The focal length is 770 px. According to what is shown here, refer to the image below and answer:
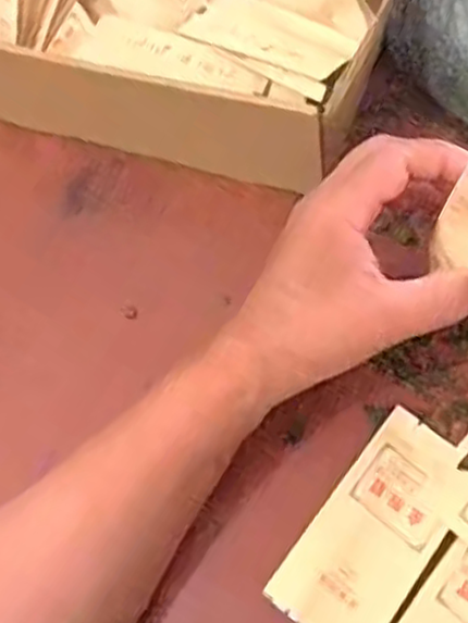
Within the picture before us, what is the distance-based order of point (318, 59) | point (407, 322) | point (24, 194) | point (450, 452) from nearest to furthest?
1. point (407, 322)
2. point (450, 452)
3. point (318, 59)
4. point (24, 194)

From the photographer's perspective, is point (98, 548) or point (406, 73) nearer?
point (98, 548)

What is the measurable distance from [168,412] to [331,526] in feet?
0.316

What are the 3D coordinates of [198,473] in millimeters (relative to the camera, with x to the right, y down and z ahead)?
(-15, 70, 349)

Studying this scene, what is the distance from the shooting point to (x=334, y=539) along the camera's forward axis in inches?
14.47

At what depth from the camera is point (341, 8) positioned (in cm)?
46.7

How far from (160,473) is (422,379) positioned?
14.6cm

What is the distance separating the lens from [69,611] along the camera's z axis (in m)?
0.339

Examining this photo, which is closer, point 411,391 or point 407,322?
point 407,322

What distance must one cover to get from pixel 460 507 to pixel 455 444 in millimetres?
32

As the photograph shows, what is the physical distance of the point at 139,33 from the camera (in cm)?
44.6

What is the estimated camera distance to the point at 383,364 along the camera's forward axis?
408 mm

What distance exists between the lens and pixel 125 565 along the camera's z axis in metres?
0.345

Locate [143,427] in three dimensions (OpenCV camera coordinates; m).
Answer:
(-0.039, 0.050, 0.344)

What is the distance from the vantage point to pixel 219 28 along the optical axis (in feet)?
1.476

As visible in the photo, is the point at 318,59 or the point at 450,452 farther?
the point at 318,59

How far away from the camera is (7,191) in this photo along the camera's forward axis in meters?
0.486

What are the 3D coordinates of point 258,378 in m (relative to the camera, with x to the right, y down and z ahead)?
(0.011, 0.029, 0.340)

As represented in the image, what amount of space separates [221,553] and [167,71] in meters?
0.264

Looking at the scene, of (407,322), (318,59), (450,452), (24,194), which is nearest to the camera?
(407,322)

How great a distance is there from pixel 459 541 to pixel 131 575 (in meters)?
0.151

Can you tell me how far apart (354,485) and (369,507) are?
0.012 m

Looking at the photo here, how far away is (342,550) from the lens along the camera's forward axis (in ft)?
1.201
